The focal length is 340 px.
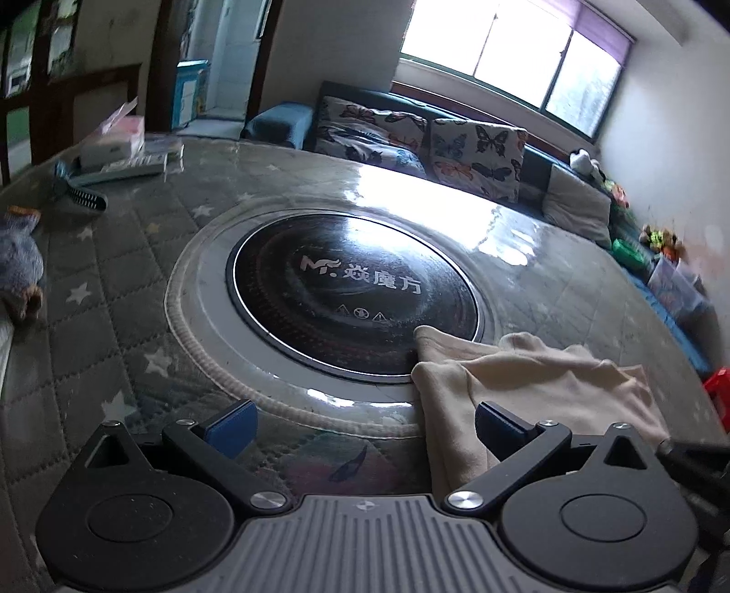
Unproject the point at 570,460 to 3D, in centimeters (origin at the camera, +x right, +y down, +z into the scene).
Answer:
(6.1, 4.2, 8.2)

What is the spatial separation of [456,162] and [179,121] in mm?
2549

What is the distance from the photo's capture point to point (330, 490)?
155 mm

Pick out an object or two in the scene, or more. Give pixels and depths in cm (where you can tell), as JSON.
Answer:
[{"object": "black cooktop", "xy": [351, 292], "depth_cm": 28.0}, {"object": "cream garment", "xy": [525, 388], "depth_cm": 23.5}, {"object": "comb", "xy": [85, 194]}, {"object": "tissue box", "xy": [114, 142], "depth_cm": 31.6}, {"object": "round table", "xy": [114, 292], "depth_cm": 20.3}]

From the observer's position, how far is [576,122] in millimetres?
2284

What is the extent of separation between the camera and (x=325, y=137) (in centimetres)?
150.3

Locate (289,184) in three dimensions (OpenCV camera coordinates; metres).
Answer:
(-0.100, -0.175, 0.404)

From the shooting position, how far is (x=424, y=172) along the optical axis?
5.357ft

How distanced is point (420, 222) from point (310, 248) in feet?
0.55

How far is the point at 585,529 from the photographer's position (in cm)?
4.2

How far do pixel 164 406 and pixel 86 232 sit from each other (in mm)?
227

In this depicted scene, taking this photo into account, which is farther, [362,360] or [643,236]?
[643,236]

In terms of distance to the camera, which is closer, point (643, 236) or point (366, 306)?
point (366, 306)

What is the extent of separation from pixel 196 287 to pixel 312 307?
0.09m

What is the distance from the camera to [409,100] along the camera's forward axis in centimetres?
171.4

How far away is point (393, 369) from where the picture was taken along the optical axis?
23.0 cm

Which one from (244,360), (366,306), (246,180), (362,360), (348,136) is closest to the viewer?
(244,360)

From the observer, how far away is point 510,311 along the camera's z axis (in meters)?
0.32
